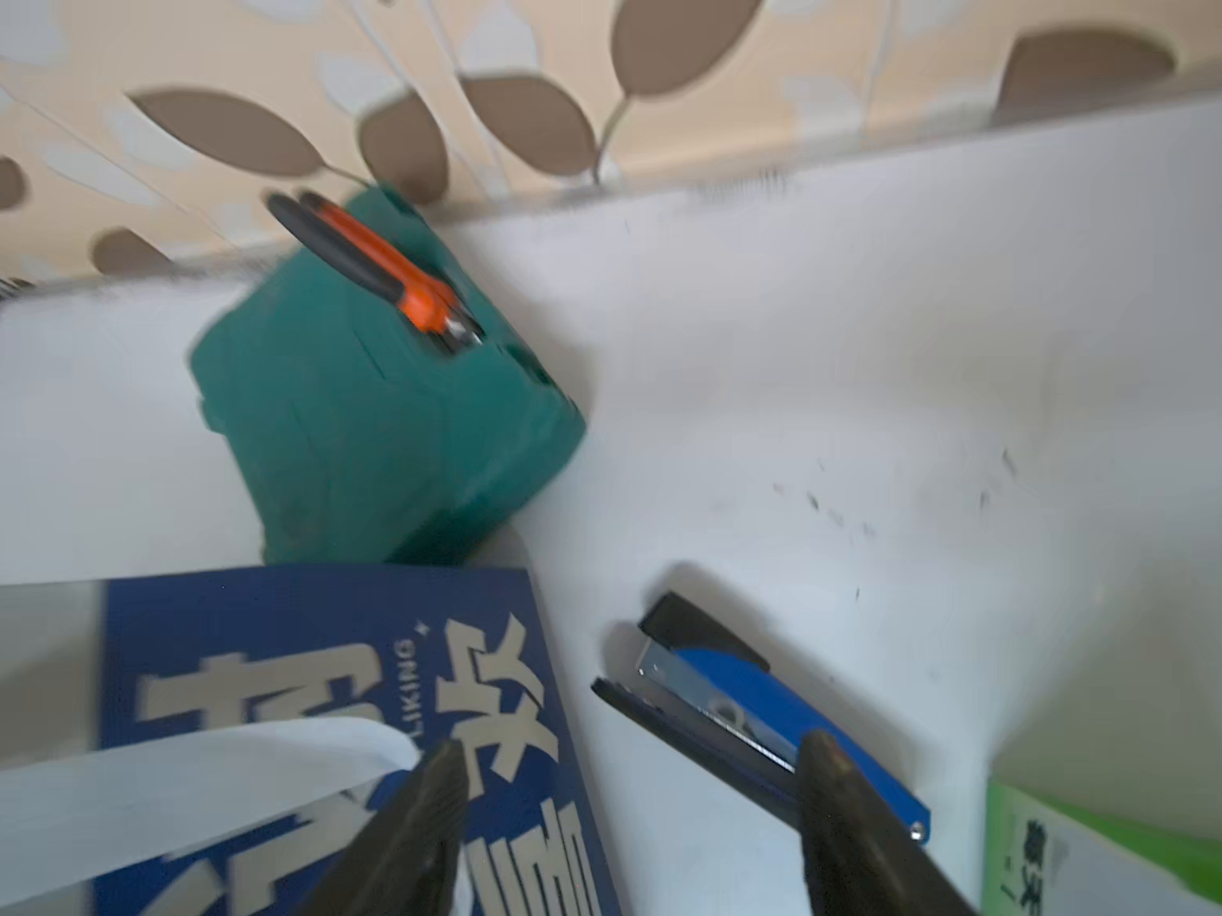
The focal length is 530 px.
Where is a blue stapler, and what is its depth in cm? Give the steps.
Position in the image: (704, 693)
Endpoints: (739, 790), (803, 701)
Span in pixels = sqrt((803 - 739)^2 + (790 - 701)^2) = 110 px
Physical span ≈ 4.9 cm
Distance from the camera = focal length * physical span / span in pixels = 530 * 4.9 / 110 = 23.6 cm
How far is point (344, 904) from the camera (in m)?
0.065
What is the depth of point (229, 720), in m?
0.162
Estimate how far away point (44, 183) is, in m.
0.414
